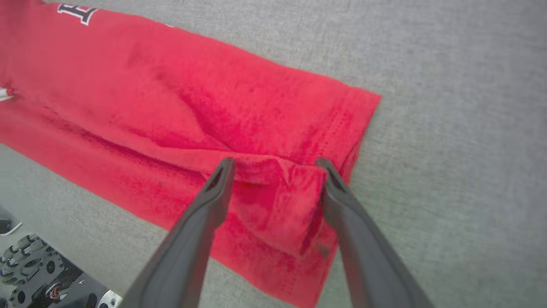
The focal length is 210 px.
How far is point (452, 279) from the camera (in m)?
0.106
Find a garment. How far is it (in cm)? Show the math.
Position in the image: (213, 93)
Edge pixels: (138, 216), (198, 34)
Span in pixels = sqrt((198 - 138)^2 + (216 - 34)^2) = 192 px
Real span ≈ 13.8 cm
Depth = focal length * real span / span in pixels = 210 * 13.8 / 192 = 15.1 cm
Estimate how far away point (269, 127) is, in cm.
13.1
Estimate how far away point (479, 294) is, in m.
0.102
